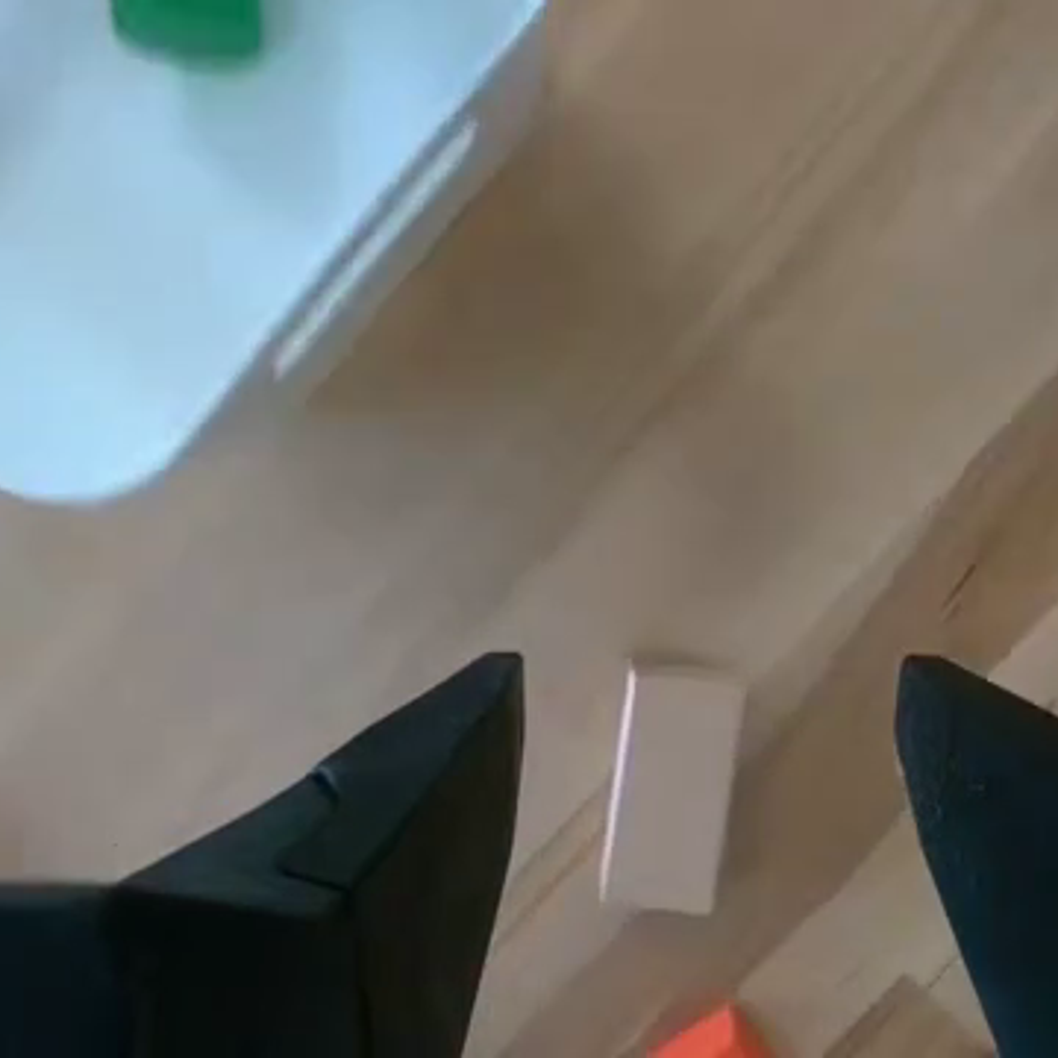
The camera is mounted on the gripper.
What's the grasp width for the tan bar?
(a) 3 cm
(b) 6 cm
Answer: (a) 3 cm
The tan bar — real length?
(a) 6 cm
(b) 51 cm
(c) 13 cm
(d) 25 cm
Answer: (a) 6 cm
